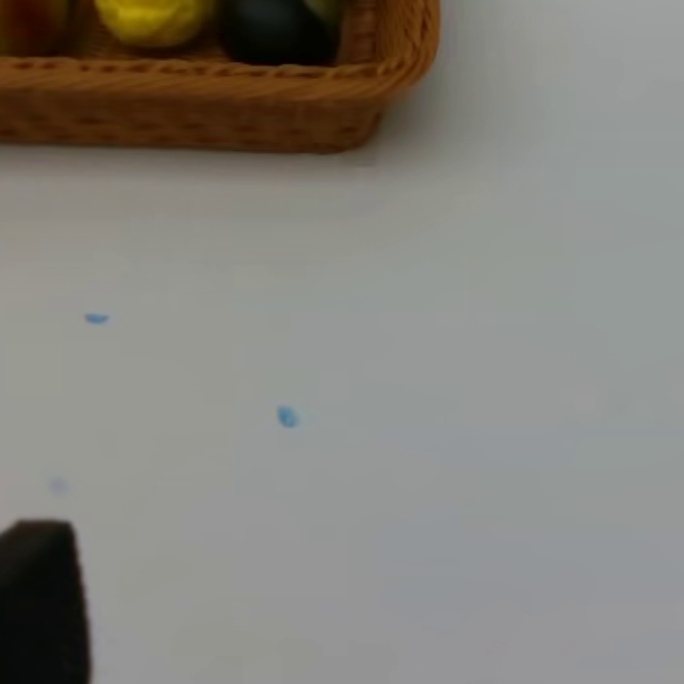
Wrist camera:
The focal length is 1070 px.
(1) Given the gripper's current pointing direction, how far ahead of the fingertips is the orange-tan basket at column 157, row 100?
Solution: 40.0 cm
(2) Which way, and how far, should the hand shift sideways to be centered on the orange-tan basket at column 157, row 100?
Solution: 14.5 cm to the left
